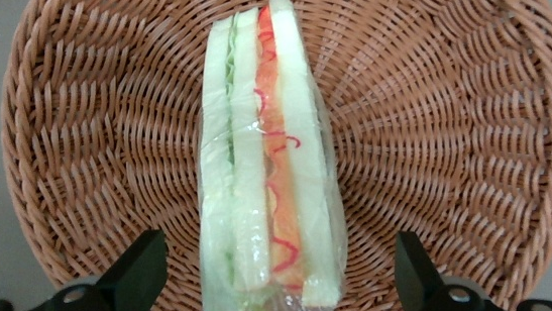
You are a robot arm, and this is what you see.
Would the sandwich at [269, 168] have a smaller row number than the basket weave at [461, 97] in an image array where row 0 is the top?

No

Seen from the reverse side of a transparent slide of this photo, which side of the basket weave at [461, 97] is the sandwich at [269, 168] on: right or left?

Right

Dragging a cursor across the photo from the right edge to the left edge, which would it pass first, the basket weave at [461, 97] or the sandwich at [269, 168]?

The basket weave

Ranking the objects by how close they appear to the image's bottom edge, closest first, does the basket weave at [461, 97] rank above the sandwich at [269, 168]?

No

